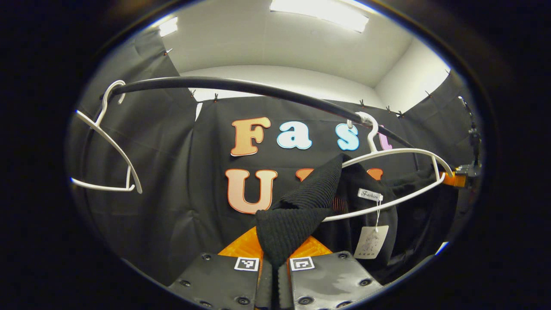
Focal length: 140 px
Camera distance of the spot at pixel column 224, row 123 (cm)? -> ~97.7 centimeters.
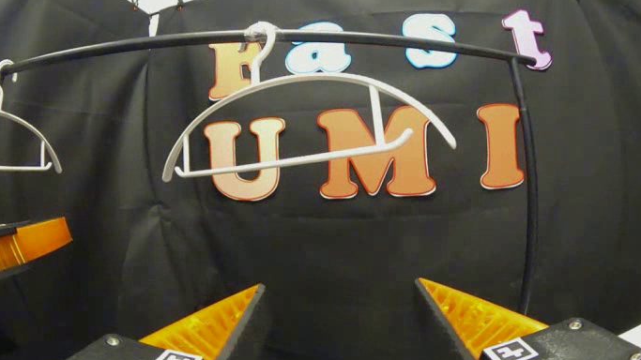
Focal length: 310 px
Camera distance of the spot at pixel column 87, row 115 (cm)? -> ~86.4 centimeters.
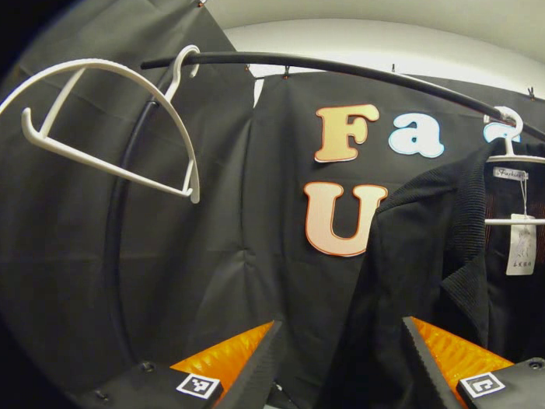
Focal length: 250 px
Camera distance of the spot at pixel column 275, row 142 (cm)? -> ~113.9 centimeters.
